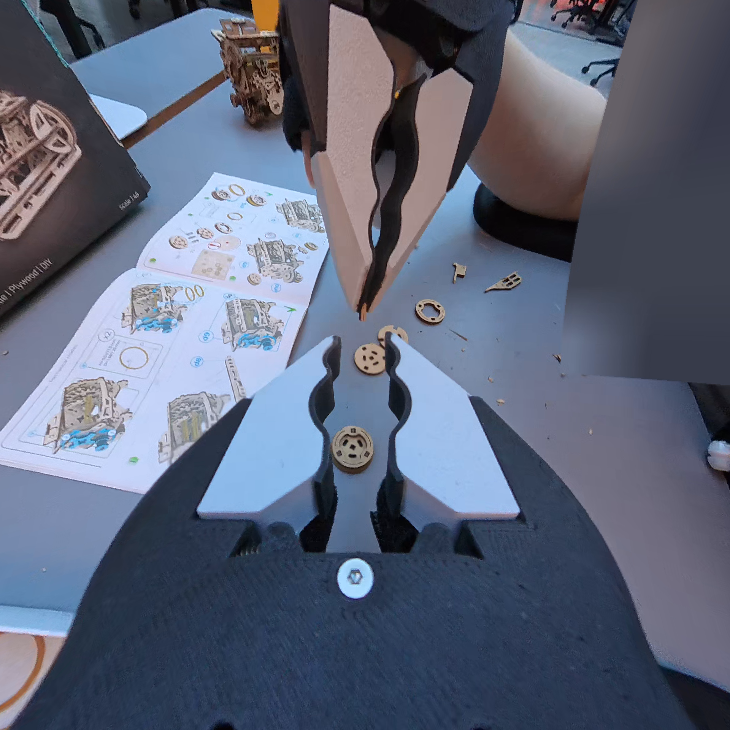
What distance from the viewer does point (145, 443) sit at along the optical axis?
0.181 metres

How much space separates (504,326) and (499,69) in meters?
0.179

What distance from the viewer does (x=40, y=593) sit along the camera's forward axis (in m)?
0.142

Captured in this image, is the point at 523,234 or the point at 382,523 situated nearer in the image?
the point at 382,523

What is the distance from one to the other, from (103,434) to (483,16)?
0.271 meters

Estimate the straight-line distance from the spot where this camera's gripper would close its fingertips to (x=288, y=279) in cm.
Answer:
13.6

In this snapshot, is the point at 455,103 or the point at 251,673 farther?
the point at 455,103

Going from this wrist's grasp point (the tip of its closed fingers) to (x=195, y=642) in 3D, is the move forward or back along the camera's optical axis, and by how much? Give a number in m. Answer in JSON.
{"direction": "back", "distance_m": 0.109}

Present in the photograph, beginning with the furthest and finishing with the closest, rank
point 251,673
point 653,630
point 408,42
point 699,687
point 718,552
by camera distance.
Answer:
point 718,552, point 653,630, point 699,687, point 408,42, point 251,673

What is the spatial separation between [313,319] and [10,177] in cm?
20.6

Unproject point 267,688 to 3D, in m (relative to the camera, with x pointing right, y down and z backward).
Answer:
(-0.013, 0.042, -0.040)

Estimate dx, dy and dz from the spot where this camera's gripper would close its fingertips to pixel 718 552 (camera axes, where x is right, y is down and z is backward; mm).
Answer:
(224, 132, -40)

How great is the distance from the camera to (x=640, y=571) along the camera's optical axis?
18.2cm

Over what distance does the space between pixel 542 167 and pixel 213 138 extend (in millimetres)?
358

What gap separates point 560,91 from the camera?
0.809 feet

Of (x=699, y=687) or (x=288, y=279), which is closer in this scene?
(x=699, y=687)

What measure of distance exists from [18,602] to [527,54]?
442mm

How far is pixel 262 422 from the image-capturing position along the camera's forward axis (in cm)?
8.6

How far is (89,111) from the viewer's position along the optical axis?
0.740 ft

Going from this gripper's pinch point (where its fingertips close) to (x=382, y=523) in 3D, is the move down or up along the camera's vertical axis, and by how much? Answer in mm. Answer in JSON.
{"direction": "down", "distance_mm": 105}

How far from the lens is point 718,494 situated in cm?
21.3

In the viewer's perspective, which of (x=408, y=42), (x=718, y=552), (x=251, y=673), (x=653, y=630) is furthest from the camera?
(x=718, y=552)

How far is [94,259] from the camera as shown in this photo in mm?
244

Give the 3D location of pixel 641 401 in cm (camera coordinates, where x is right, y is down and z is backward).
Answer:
(22.2, 2.9, -24.7)

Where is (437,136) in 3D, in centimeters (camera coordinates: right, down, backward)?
(3.0, -9.6, -12.8)

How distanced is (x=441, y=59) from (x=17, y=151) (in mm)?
261

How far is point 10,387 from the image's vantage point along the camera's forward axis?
187 mm
